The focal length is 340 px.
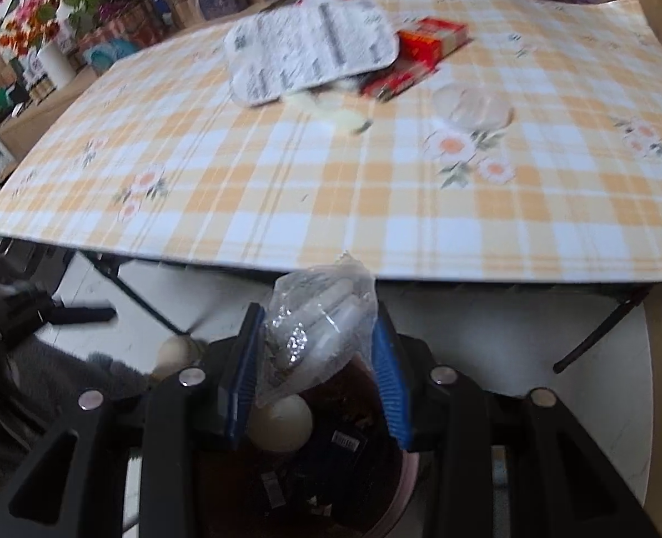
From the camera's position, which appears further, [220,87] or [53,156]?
[53,156]

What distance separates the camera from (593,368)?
531 millimetres

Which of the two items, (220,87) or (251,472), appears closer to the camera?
(220,87)

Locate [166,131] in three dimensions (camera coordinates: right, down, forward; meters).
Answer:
(-0.182, -0.148, 0.325)

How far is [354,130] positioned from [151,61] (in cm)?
54.6

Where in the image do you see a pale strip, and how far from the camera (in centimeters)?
[339,117], 27.1 centimeters

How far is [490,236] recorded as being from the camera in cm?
18.6

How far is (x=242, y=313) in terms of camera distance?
30.37 inches

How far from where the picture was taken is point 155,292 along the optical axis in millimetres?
851

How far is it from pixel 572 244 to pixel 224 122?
317 millimetres

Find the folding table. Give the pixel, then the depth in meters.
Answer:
[372,217], 0.209 meters

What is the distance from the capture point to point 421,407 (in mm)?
76

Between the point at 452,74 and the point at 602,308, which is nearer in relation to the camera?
the point at 452,74

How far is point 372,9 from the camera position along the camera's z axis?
26.3 cm

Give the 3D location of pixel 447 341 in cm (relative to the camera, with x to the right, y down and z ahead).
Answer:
(23.2, 14.9, 64.9)

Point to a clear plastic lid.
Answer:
(472, 109)

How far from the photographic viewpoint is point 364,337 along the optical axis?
11.8 cm

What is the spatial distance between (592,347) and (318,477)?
589 millimetres

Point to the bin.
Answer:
[306,483]

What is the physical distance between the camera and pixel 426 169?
8.76 inches

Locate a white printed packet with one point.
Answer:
(311, 48)

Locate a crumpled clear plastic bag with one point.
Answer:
(317,322)

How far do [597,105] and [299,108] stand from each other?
0.973ft
